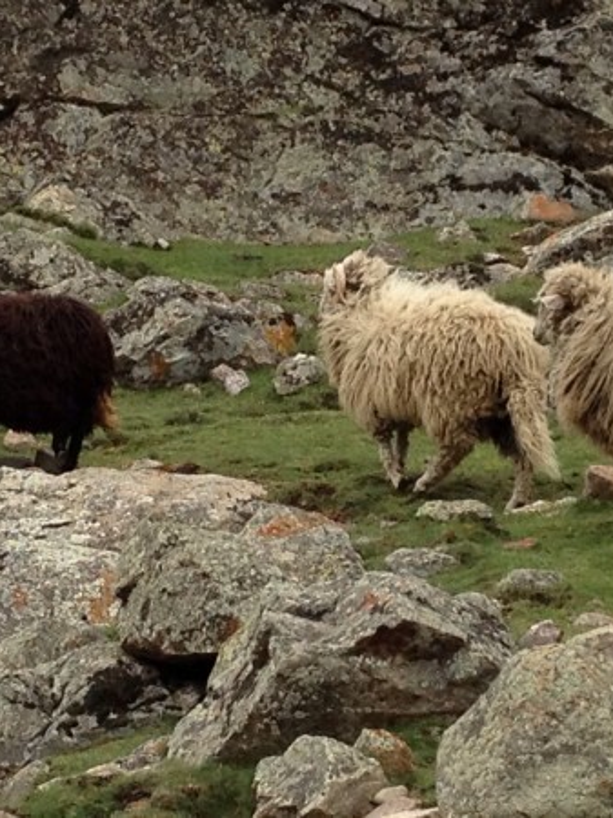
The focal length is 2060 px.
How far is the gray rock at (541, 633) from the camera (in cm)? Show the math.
Endpoints: (519, 640), (563, 631)
Real size ~ 29.5 cm
Size in the image = sqrt((563 - 519)**2 + (640 - 631)**2) = 45 px
Depth = focal length * real size / size in the image = 2060 * 29.5 / 45 = 1350.4 cm
